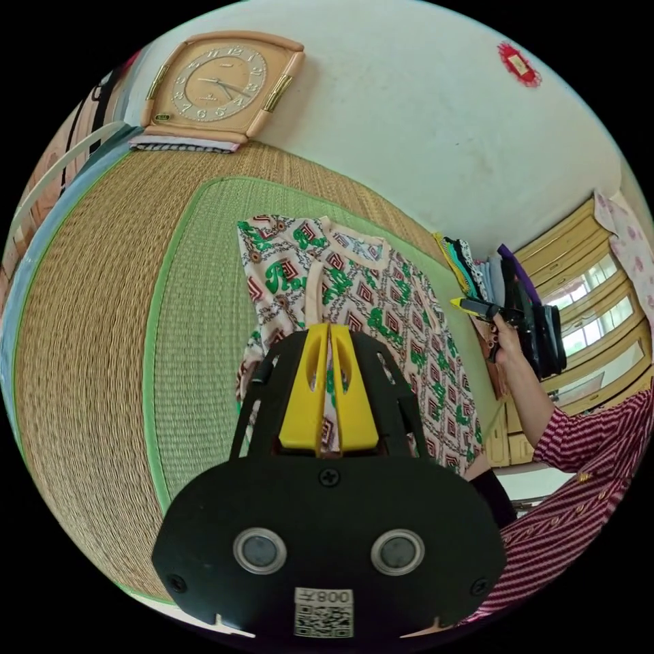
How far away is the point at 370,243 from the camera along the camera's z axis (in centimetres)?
50.4

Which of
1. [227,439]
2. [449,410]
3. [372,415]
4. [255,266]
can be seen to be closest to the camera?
[372,415]

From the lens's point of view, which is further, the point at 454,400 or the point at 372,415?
the point at 454,400

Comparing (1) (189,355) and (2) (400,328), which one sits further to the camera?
(2) (400,328)

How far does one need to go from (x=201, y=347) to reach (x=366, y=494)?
249 millimetres

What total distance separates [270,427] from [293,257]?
1.074ft

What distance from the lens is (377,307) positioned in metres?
0.411

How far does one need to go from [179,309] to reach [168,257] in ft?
0.326

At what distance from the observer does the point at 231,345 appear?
0.775 feet

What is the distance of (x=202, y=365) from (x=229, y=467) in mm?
206

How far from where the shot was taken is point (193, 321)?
21.8 centimetres

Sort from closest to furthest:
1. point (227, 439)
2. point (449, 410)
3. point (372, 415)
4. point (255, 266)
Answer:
point (372, 415)
point (227, 439)
point (255, 266)
point (449, 410)

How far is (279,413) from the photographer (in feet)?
0.232

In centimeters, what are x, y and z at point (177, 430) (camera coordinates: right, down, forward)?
(-17.9, 11.2, 16.2)

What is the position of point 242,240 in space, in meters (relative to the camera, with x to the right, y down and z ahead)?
(-0.154, -0.160, 0.287)

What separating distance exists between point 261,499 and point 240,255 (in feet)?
1.102

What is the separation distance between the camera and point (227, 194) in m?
0.325

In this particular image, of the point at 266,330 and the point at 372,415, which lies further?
the point at 266,330

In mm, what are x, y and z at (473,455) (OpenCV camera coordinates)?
(427, 365, 412)

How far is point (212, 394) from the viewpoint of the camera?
0.202m

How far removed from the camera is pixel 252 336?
0.254m

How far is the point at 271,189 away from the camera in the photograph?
0.404 m

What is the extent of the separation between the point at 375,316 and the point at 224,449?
0.356 metres
